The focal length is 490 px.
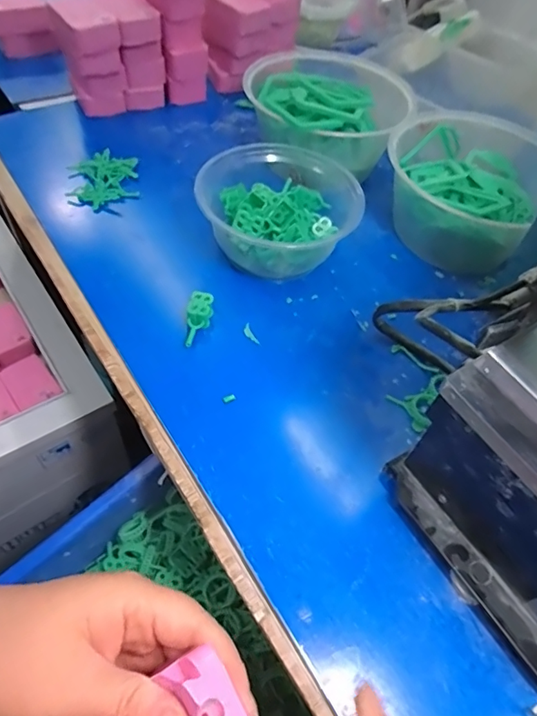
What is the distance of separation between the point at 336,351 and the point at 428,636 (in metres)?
0.199

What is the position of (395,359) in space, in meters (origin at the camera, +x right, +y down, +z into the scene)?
(0.100, 0.001, 0.384)

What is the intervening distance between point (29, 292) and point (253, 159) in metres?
0.337

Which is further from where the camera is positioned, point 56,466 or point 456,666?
point 56,466

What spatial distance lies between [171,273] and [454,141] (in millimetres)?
298

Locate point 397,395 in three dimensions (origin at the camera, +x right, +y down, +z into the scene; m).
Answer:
(0.095, 0.027, 0.363)

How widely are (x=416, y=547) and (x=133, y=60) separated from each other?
533 mm

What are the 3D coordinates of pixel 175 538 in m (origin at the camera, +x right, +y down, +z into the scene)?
(-0.076, 0.148, 0.403)

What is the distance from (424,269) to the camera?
0.441m

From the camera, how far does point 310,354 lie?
38.0cm

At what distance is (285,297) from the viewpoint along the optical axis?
0.412 meters

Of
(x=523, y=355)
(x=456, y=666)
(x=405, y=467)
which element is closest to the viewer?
(x=523, y=355)

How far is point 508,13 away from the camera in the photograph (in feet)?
2.219

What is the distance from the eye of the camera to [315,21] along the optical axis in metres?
0.666

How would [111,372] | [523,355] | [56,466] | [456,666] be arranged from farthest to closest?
[56,466]
[111,372]
[456,666]
[523,355]

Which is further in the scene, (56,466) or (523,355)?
(56,466)

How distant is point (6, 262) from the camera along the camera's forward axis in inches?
24.31

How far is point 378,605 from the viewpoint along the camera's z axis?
0.277m

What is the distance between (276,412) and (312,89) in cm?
31.9

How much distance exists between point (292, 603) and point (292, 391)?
0.139m

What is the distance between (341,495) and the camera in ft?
1.030

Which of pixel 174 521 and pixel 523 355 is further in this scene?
pixel 174 521

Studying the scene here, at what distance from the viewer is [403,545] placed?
29.7 centimetres
